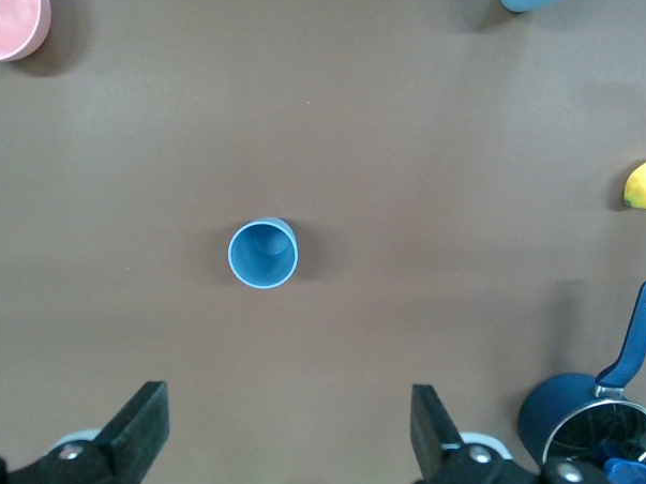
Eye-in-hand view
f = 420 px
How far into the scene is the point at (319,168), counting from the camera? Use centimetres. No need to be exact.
around 55 cm
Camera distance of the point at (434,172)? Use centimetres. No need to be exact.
around 56 cm
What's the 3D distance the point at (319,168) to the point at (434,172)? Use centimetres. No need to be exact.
around 15 cm
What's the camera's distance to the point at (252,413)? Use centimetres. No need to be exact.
around 62 cm
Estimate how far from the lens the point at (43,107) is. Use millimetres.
around 528 mm
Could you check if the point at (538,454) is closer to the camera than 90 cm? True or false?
true
